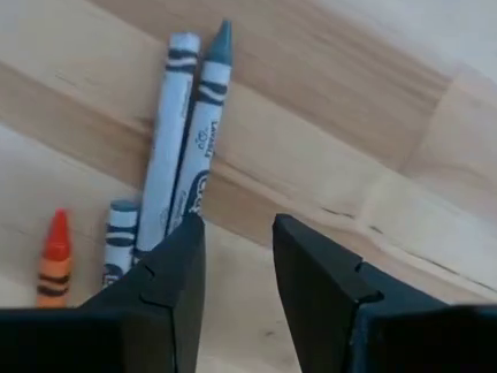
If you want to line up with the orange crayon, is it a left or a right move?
left
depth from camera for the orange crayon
about 11.3 centimetres
